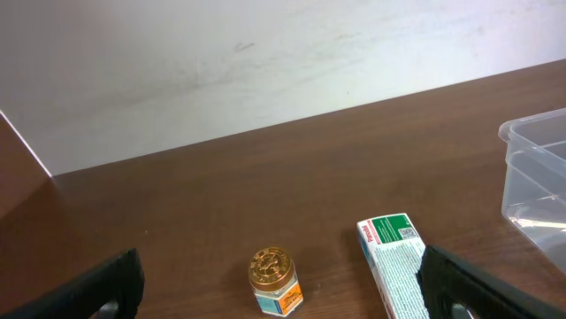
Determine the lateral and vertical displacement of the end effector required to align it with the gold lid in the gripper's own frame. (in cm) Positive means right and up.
[-1.0, -11.3]

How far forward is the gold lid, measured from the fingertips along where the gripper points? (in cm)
10.7

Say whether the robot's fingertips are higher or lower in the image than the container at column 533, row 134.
lower

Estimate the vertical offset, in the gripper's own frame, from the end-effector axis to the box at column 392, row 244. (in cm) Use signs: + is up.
-11.2

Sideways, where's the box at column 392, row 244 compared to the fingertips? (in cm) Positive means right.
+10.0

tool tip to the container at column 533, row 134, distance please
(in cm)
28.5

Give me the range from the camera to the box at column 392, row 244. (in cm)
26.2

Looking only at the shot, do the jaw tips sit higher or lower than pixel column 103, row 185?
lower

